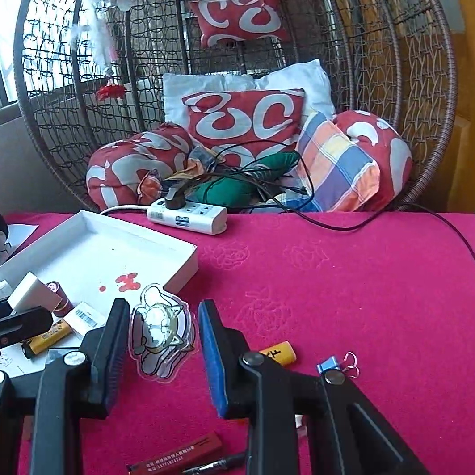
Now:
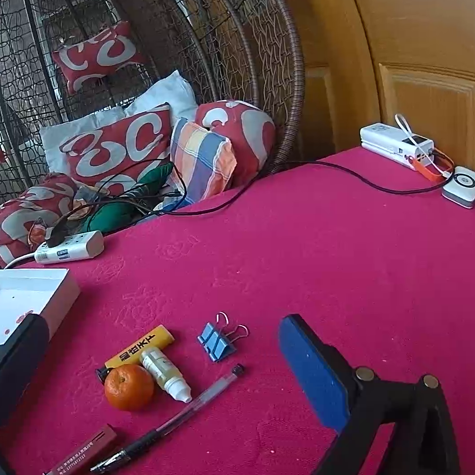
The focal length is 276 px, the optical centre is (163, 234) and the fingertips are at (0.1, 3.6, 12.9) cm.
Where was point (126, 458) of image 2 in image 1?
[223, 467]
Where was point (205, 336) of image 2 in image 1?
[325, 367]
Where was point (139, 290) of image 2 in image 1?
[264, 291]
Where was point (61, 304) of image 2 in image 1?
[178, 280]
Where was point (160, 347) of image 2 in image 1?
[282, 364]
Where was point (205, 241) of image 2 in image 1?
[334, 260]
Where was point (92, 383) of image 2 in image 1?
[199, 380]
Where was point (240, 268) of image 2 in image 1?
[363, 305]
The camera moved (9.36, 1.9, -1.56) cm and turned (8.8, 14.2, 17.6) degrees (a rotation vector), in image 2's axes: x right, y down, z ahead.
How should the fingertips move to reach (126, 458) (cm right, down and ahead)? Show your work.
In image 1: (223, 467)
Lens distortion: too large to triangulate
Estimated depth ≈ 15.2 cm
Right of the camera ≈ -2.7 cm
Down from the camera ≈ 16.5 cm
Offset = (right, down, depth) − fingertips = (-2.7, 16.5, 15.2) − (0.1, 3.6, 12.9) = (-2.8, 12.9, 2.3) cm
Would closing now pinch that exact spot? no
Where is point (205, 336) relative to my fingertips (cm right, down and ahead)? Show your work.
In image 1: (325, 367)
Lens distortion: too large to triangulate
Estimated depth ≈ 22.9 cm
Right of the camera ≈ 3.7 cm
Down from the camera ≈ 8.9 cm
Offset = (right, down, depth) − fingertips = (3.7, 8.9, 22.9) − (0.1, 3.6, 12.9) = (3.6, 5.3, 10.0) cm
Would closing now pinch that exact spot? no
